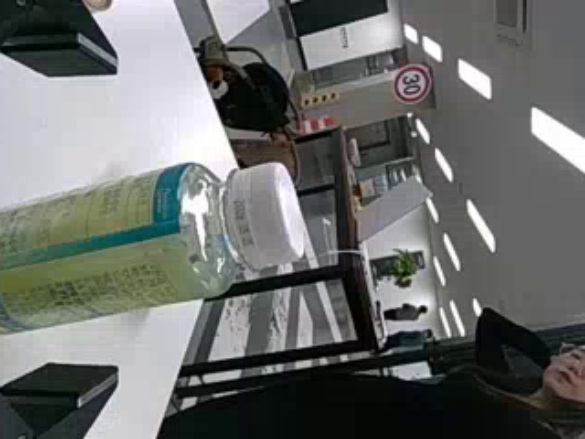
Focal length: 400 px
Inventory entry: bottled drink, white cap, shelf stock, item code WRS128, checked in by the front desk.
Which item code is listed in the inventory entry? The item code is WRS128.
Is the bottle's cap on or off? The cap is on.
Along the viewing direction, how far away is the bottle near column 97, row 247 (cm)? Leave out the unit. 15.7
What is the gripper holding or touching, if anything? Nothing; its jaws are open
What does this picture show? A sideways view of an indoor office-like space, with a white-capped bottle of yellowish-green liquid by a white surface in front of two black gripper jaws, and a person in dark clothing nearby.
